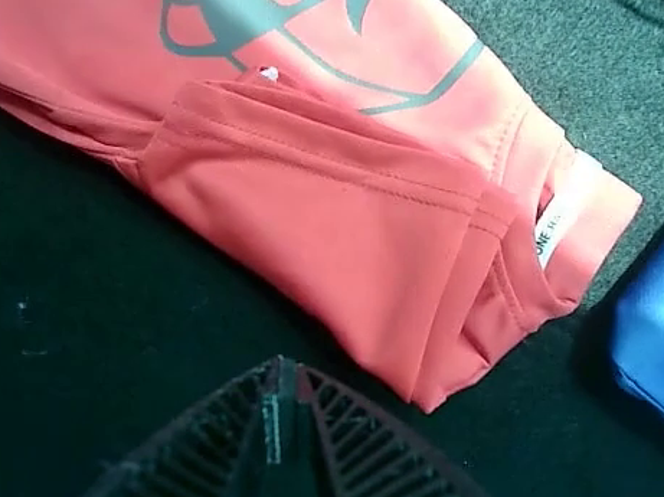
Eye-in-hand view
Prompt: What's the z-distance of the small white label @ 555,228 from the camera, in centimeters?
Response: 25.3

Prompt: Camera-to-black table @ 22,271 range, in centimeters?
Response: 25.8

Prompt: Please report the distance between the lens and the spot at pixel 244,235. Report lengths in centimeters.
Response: 24.4

